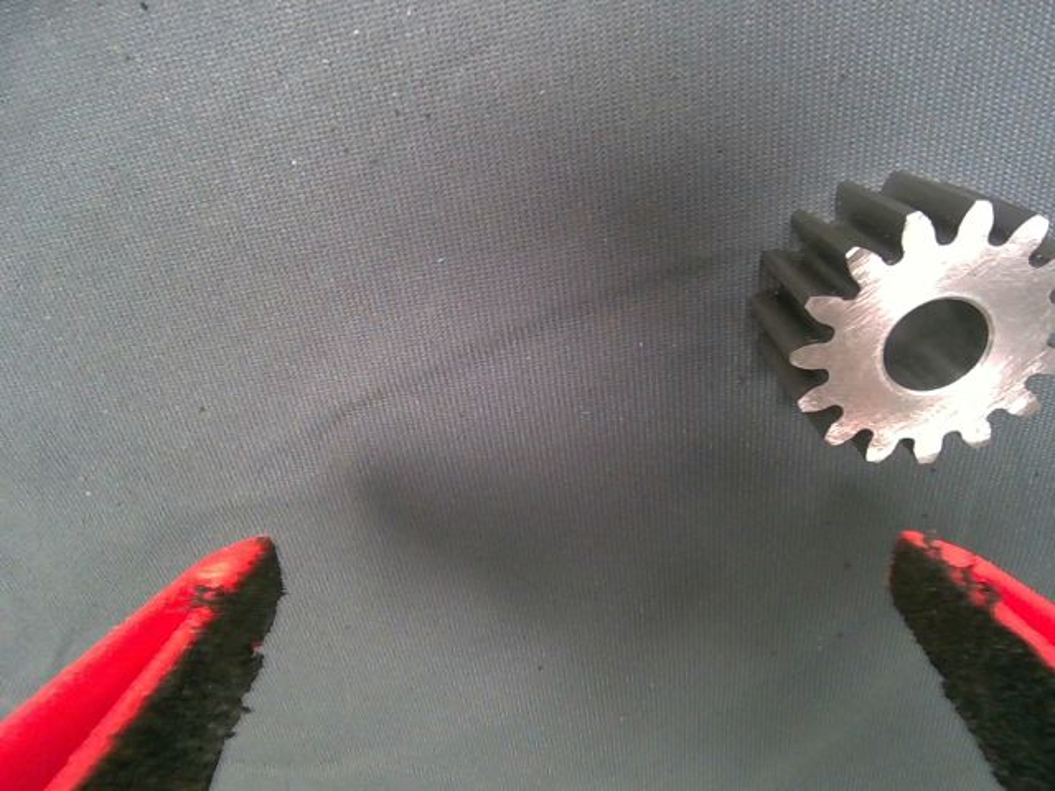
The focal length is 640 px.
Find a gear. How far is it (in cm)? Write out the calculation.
Pixel: (928, 341)
Edge pixels: (904, 173), (904, 440)
Size in pixels = 440 - 173 = 267 px
Physical size ≈ 4.2 cm
Distance = focal length × physical size / size in pixels = 640 × 4.2 / 267 = 10.1 cm
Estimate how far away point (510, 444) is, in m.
0.130
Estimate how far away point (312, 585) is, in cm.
15.2
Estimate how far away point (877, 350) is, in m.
0.091
